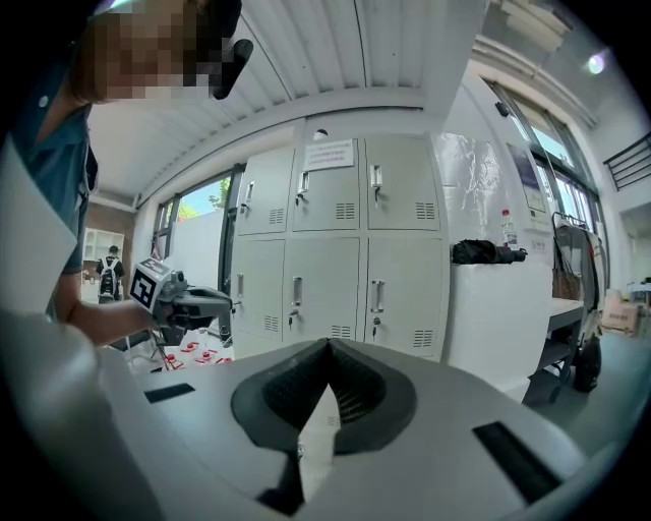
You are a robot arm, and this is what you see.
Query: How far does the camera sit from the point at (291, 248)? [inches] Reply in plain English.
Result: Roughly 24.2 in.
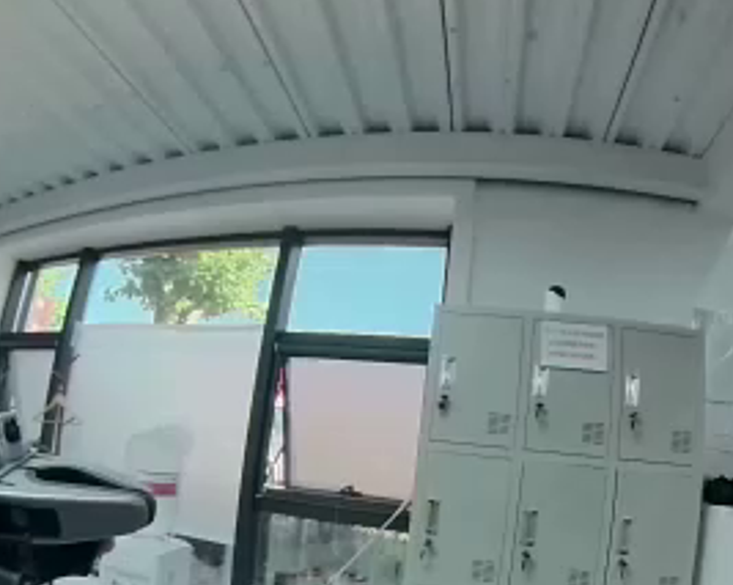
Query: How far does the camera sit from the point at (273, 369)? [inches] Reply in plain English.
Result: Roughly 89.4 in.
